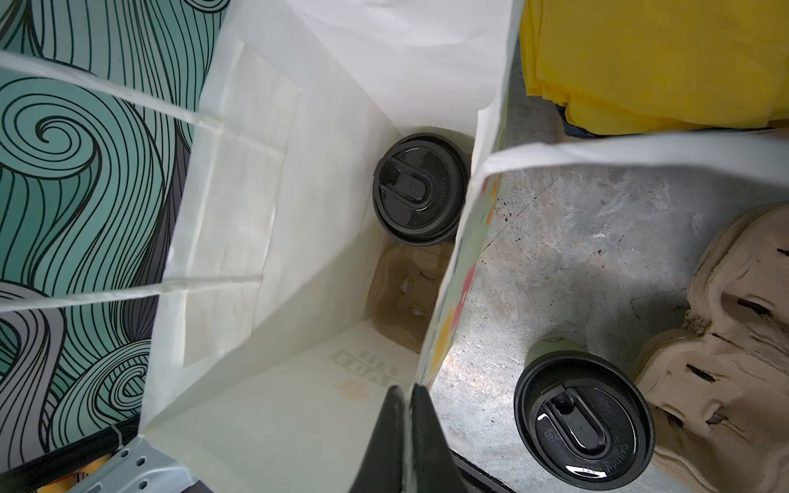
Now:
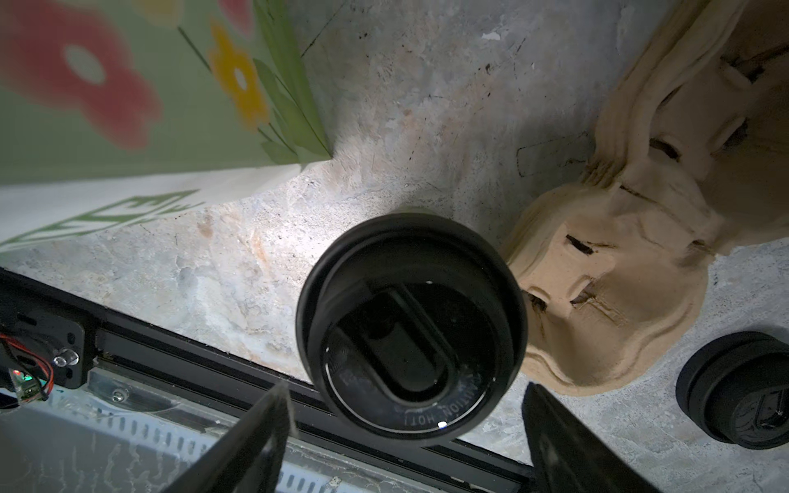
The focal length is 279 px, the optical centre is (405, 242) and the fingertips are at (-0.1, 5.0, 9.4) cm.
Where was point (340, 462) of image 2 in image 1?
out of view
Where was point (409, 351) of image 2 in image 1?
[583, 424]
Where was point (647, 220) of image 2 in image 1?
[741, 360]
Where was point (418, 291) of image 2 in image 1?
[585, 390]
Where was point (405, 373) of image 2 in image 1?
[581, 436]
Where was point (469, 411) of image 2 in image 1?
[622, 469]
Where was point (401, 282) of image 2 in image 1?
[577, 384]
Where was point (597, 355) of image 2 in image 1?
[741, 472]
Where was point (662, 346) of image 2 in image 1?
out of view
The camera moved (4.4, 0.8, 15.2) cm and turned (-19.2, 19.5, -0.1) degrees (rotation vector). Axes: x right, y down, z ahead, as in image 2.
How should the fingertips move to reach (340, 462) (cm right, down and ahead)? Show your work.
In image 1: out of view, so can't triangulate
Estimated depth ~ 26.5 cm
Right of the camera ~ -6.2 cm
Down from the camera ~ 19.7 cm
From the fingertips = (right, down, depth) - fingertips = (-6.2, 19.7, 26.5) - (-0.1, 5.0, 9.4) = (-6.1, 14.7, 17.1) cm
Between the fingers? no
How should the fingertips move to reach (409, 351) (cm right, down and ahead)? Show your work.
In image 1: (583, 424)
Lens distortion: small, but non-square pixels can throw off triangulation
Estimated depth ~ 9.2 cm
Right of the camera ~ 0.1 cm
Down from the camera ~ 3.4 cm
From the fingertips = (right, down, depth) - fingertips = (0.1, 3.4, 9.2) - (-0.1, 5.0, 9.4) = (0.2, -1.6, -0.2) cm
Between the fingers? maybe
